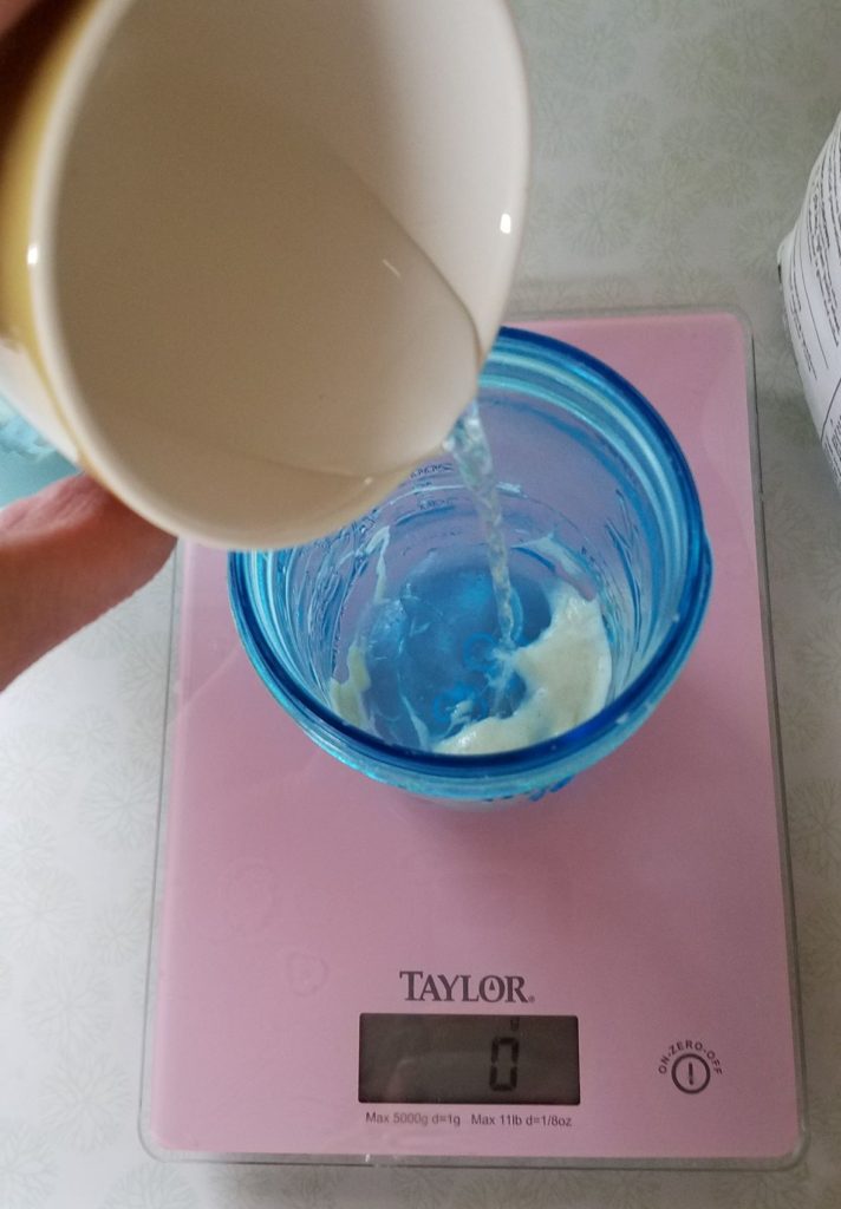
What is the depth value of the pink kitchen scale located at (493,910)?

The depth of the pink kitchen scale located at (493,910) is 15.8 inches.

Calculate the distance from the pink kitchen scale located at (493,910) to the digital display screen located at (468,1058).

The segment joining the pink kitchen scale located at (493,910) and the digital display screen located at (468,1058) has a length of 1.3 inches.

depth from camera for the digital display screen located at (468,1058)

The estimated depth of the digital display screen located at (468,1058) from the camera is 15.5 inches.

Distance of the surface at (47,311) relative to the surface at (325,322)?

Measured in 3D, the distance from the surface at (325,322) to the surface at (47,311) is 2.7 inches.

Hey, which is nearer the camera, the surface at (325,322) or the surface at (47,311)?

Between the surface at (325,322) and the surface at (47,311), the one closer to the camera is the surface at (47,311).

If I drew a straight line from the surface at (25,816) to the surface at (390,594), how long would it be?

The straight-line distance between the surface at (25,816) and the surface at (390,594) is 3.9 inches.

